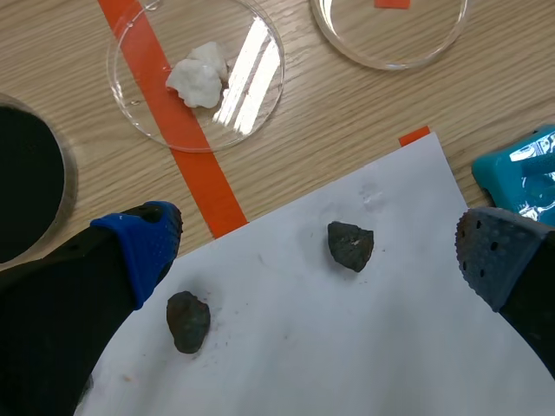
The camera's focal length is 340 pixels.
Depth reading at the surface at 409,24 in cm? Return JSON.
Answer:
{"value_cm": 19.3}
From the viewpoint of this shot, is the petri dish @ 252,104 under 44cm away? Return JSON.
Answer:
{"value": true}
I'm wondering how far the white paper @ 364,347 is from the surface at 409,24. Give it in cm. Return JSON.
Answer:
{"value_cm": 18.4}
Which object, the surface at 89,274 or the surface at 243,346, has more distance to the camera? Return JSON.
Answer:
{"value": "surface at 243,346"}
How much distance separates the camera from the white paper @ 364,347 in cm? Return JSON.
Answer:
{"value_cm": 18.4}
